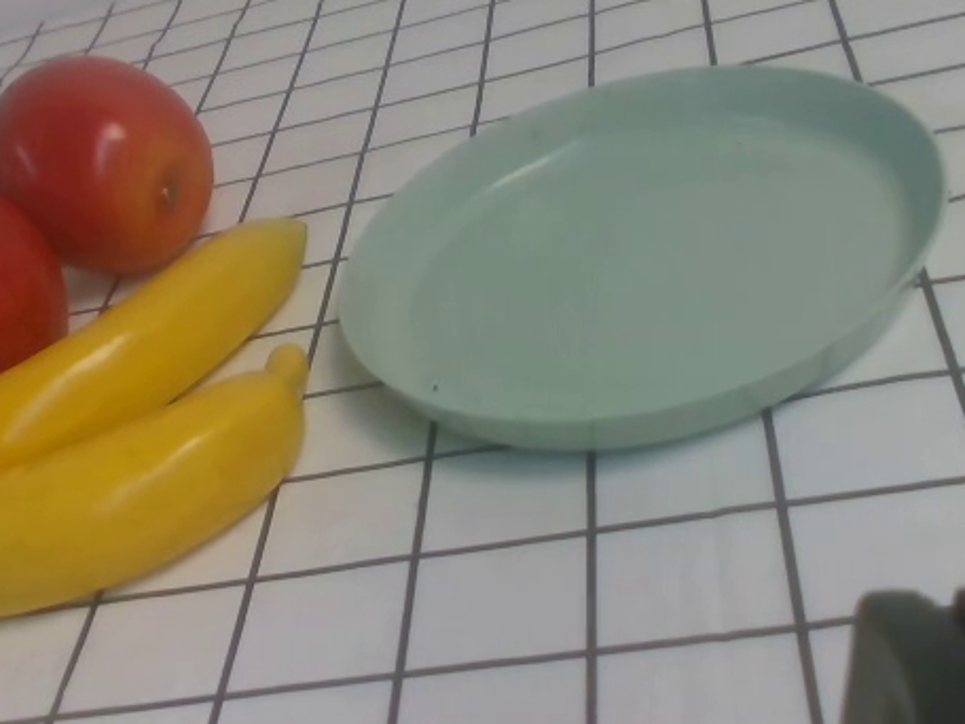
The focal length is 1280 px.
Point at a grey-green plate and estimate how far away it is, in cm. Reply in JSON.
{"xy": [644, 257], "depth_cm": 40.9}
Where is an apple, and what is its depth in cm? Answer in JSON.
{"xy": [94, 145], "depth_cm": 45.6}
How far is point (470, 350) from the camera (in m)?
0.401
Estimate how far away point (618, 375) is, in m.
0.371
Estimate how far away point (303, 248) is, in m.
0.473
